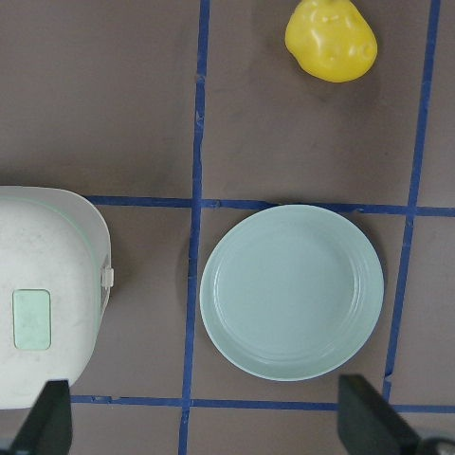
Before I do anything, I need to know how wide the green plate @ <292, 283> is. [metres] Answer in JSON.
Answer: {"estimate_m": 0.204}
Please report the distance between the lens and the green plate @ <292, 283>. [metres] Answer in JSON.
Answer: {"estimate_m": 0.495}
